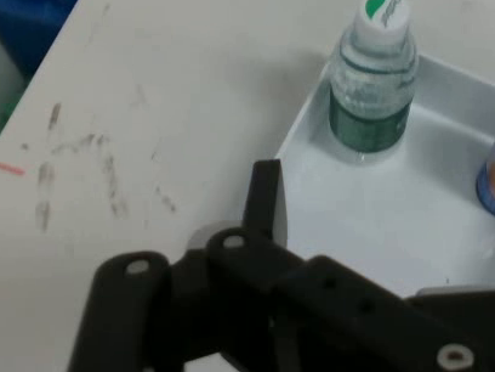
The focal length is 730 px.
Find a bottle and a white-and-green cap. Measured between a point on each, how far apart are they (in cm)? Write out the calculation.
Bottle: pixel (373, 68), depth: about 45.8 cm
White-and-green cap: pixel (381, 23), depth: about 42.6 cm
Difference across the image: about 2.6 cm
Depth difference = 45.8 - 42.6 = 3.2 cm
Distance = sqrt(difference across the image^2 + depth difference^2) = sqrt(2.6^2 + 3.2^2) = 4.1 cm
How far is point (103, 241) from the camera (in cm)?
55.3
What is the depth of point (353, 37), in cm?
45.1
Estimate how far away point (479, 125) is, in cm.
59.2
